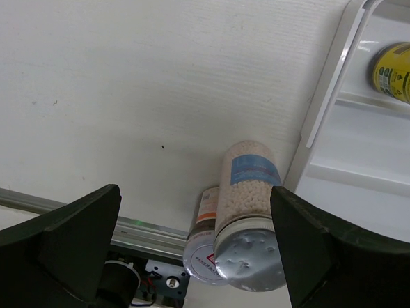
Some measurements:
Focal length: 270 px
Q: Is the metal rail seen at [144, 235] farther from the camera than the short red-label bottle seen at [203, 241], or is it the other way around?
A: The metal rail is further.
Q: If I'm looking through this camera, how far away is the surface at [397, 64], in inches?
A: 8.2 in, roughly.
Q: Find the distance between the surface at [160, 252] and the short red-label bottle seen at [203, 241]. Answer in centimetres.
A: My estimate is 16.0 cm.
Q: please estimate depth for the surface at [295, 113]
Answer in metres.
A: 0.283 m or so.
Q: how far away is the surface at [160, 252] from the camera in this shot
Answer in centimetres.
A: 38.2 cm, roughly.
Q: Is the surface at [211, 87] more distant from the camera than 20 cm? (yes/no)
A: yes
